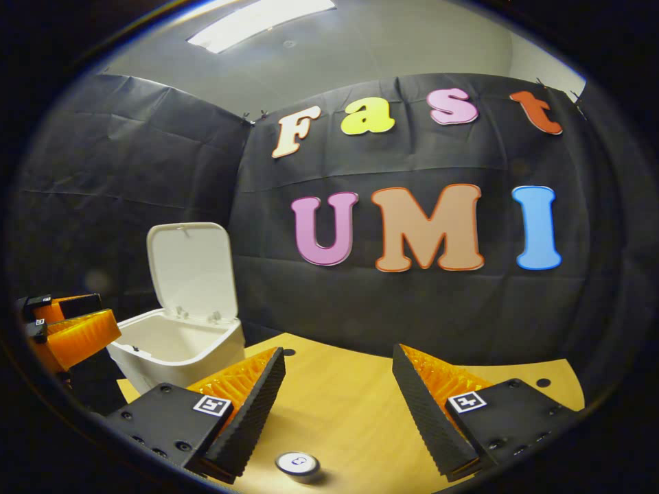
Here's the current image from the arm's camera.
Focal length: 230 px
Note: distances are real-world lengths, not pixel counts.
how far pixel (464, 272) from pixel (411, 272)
17.3 centimetres
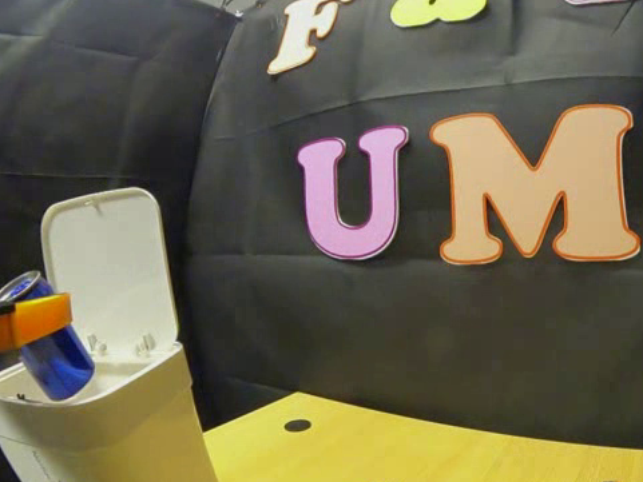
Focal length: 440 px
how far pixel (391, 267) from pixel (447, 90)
43.5 centimetres
